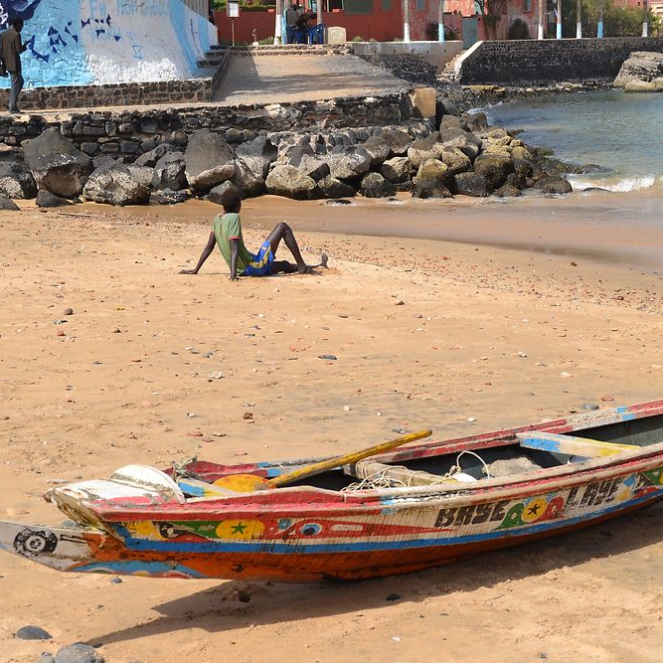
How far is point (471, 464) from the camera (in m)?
5.84
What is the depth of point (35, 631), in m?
4.63
